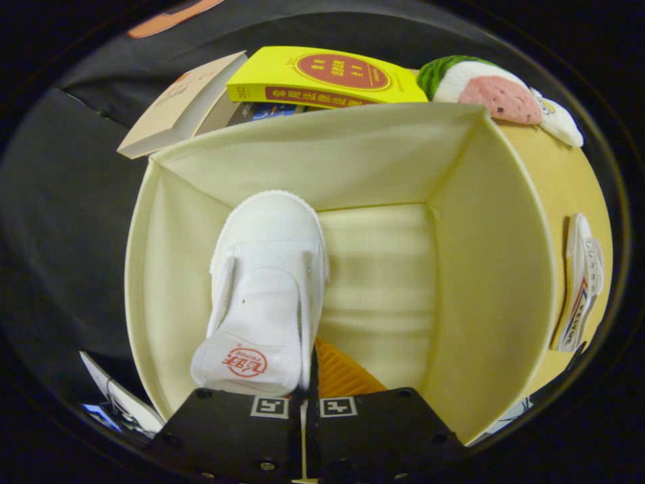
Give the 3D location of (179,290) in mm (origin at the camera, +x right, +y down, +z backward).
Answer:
(-98, 38, -121)

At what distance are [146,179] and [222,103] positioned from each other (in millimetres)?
222

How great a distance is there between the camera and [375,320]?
19.7 cm

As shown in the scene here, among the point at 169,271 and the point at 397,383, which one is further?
the point at 397,383

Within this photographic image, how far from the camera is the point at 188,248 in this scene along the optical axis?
133mm

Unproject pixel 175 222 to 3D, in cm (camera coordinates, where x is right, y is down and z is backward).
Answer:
(-9.9, -1.6, -12.2)

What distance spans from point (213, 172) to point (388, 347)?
22.9cm

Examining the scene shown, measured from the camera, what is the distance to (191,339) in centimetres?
12.0

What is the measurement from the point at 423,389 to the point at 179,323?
0.248 metres

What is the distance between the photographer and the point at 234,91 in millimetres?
187

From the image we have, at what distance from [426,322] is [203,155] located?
0.244 metres

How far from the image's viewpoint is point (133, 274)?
0.083 m

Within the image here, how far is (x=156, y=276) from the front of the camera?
10.4 centimetres

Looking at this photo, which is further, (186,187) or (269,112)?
(269,112)

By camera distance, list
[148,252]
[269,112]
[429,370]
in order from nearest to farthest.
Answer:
[148,252] < [429,370] < [269,112]

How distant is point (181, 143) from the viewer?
0.087 m

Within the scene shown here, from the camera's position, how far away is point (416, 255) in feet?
0.689
